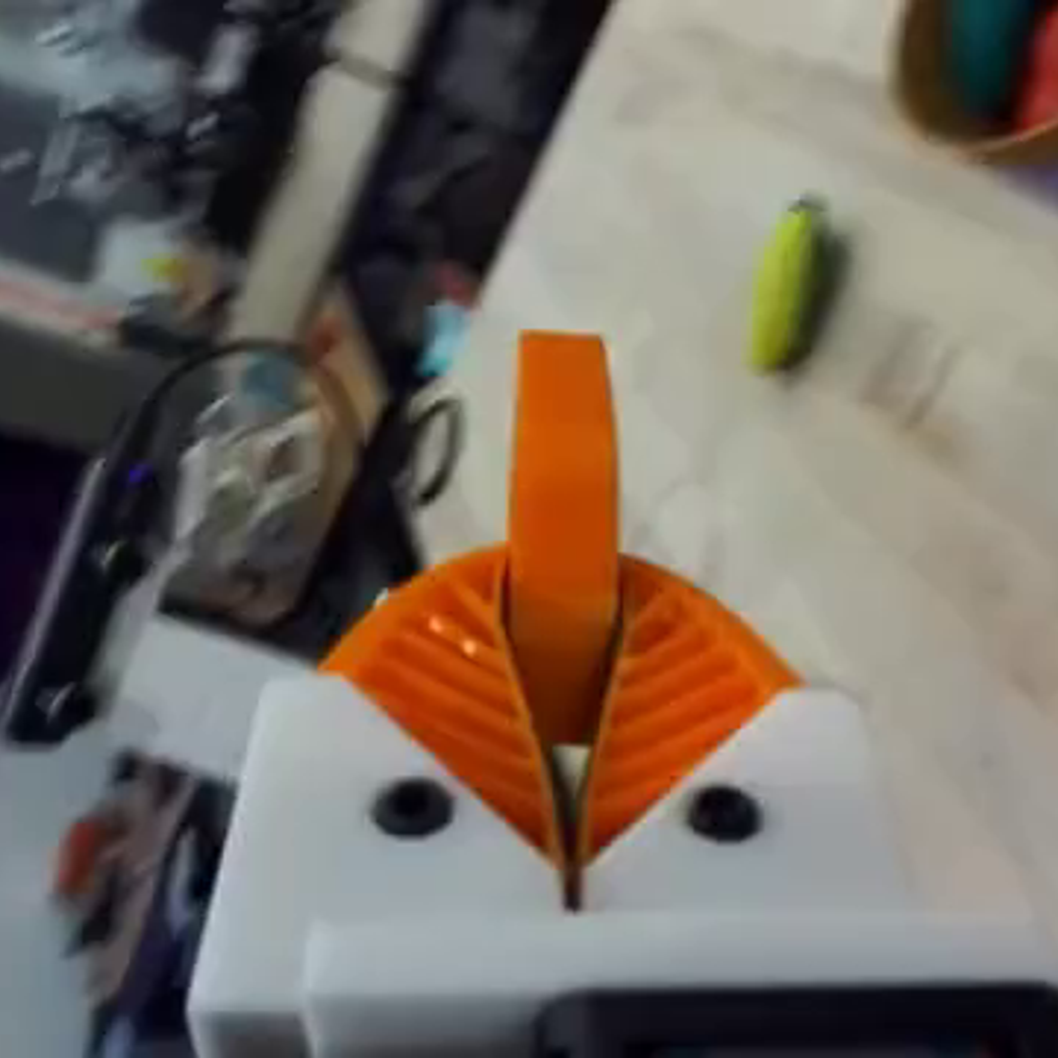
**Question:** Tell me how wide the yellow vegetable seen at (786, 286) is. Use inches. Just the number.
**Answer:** 1.7

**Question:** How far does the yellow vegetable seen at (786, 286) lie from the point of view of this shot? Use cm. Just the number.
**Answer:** 53.8

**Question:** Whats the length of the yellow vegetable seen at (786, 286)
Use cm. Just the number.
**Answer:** 9.2

